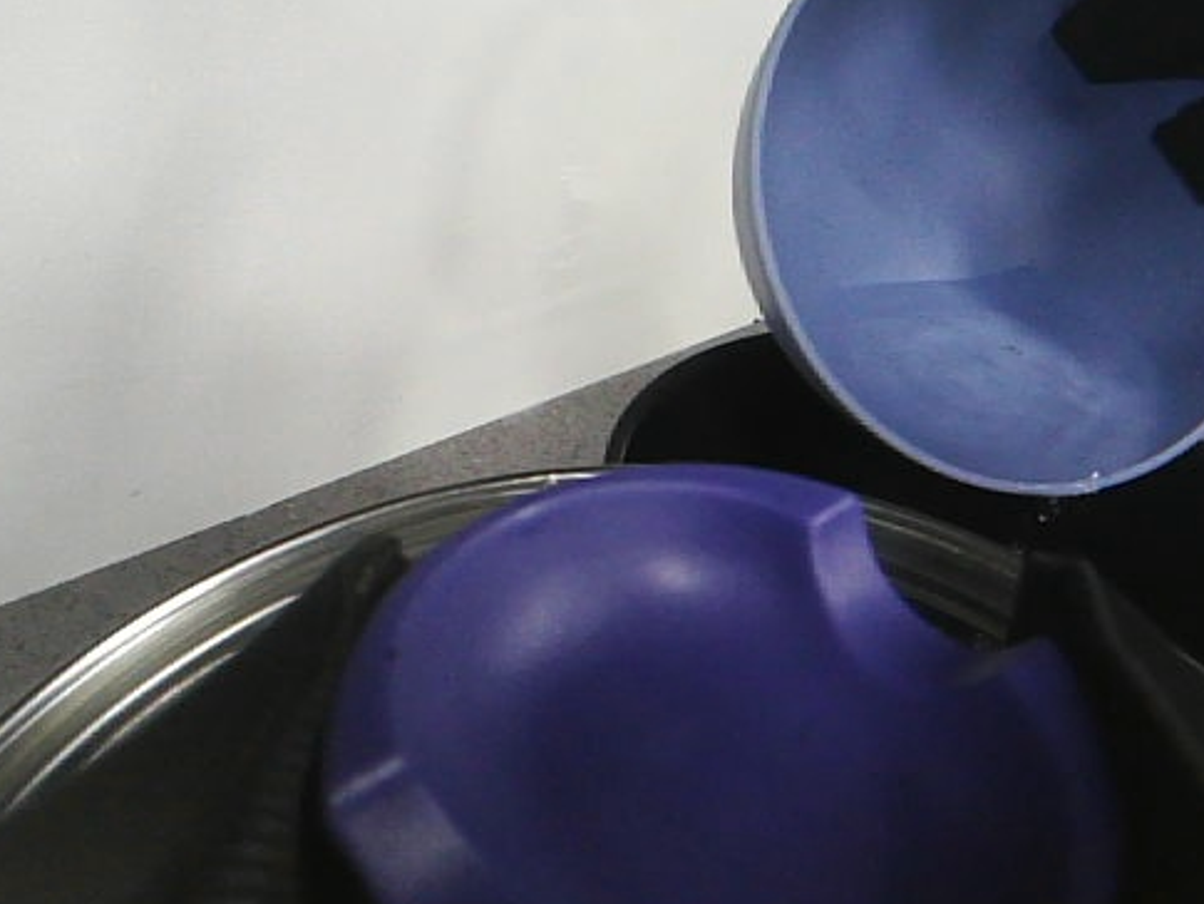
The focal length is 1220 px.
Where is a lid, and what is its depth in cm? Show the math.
Pixel: (656, 701)
Endpoints: (338, 699), (1078, 699)
Size in the image = 1078 - 338 = 740 px
Real size: about 5.3 cm
Depth = focal length * real size / size in the image = 1220 * 5.3 / 740 = 8.7 cm
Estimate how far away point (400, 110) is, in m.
0.448
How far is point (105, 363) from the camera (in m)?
0.405
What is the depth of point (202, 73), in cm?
39.0
